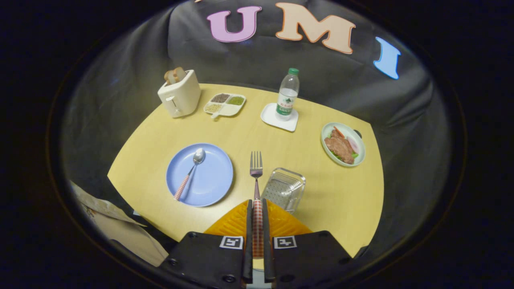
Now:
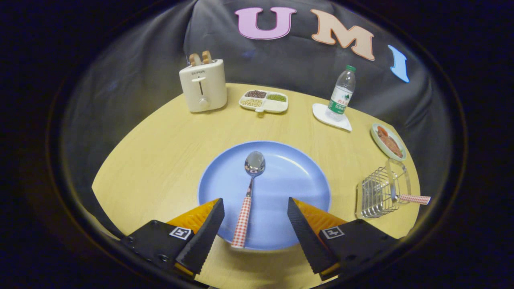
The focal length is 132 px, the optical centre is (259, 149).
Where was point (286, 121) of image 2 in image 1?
[234, 123]
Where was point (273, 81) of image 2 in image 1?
[245, 79]
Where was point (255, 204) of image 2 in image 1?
[193, 181]
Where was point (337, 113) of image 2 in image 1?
[282, 115]
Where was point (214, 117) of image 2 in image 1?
[186, 121]
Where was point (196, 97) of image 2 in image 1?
[172, 108]
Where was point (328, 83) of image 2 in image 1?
hidden
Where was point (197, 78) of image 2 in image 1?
[169, 97]
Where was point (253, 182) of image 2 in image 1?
[195, 168]
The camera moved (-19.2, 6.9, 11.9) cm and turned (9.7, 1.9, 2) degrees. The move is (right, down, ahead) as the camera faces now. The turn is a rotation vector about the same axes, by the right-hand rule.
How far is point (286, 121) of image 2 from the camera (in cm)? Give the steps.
Same point in image 1: (234, 123)
Lens distortion: too large to triangulate
Depth: about 37.1 cm
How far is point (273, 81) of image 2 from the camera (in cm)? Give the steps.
Same point in image 1: (245, 79)
Lens distortion: too large to triangulate
Depth: about 59.7 cm
